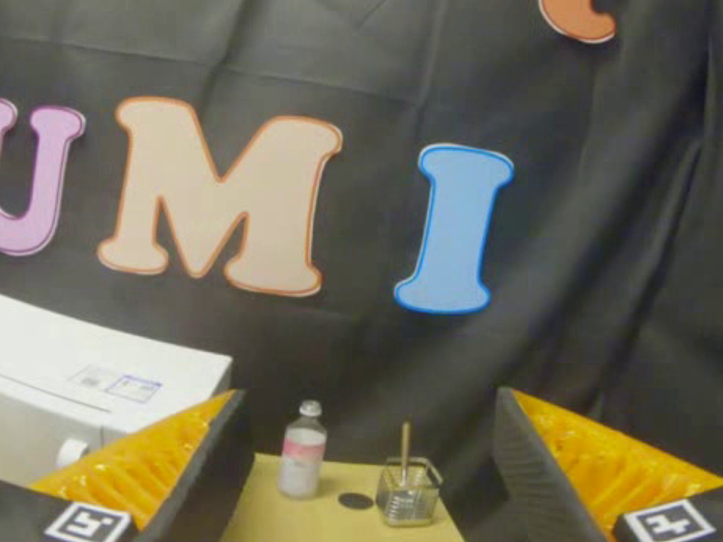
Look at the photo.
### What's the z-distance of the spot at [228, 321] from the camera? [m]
approx. 0.728 m

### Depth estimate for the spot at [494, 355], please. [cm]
approx. 76.6 cm

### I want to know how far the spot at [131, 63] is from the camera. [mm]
approx. 622 mm

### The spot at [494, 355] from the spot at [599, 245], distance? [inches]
approx. 10.0 in

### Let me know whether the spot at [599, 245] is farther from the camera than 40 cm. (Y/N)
Y

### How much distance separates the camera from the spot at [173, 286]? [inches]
approx. 27.9 in

